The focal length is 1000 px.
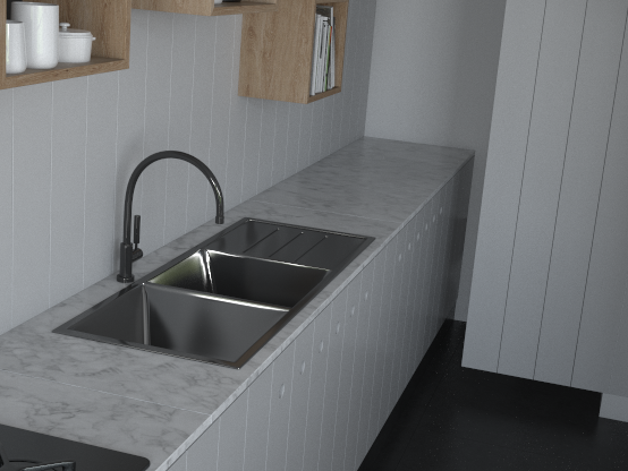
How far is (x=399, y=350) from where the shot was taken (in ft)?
12.3

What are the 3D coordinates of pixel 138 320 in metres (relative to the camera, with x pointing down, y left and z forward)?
(0.22, 0.45, 2.57)

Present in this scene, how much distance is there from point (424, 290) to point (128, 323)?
5.93ft

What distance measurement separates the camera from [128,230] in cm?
259

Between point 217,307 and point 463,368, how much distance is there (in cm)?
223

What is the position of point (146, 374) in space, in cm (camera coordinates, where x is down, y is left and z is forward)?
(29, 34, 207)

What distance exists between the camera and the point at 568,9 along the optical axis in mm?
3807

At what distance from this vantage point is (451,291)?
16.0 ft

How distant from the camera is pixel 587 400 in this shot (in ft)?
14.1

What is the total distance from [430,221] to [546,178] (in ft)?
1.64

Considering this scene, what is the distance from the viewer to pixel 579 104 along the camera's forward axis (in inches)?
153

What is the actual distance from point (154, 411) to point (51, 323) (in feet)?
1.68

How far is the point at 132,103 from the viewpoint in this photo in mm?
2625

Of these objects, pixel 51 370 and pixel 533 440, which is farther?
pixel 533 440

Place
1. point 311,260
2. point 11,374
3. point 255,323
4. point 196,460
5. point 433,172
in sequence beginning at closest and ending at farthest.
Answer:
point 196,460, point 11,374, point 255,323, point 311,260, point 433,172

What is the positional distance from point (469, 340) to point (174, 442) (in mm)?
2607

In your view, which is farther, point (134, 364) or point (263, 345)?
point (263, 345)

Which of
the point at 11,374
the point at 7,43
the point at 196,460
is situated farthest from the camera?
the point at 11,374

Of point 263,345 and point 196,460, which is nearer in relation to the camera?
point 196,460

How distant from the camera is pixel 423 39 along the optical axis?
4870mm

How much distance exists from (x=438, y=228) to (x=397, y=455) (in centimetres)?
99

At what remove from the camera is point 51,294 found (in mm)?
2391

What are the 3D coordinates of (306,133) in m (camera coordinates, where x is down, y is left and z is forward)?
(-0.42, 0.03, 4.13)
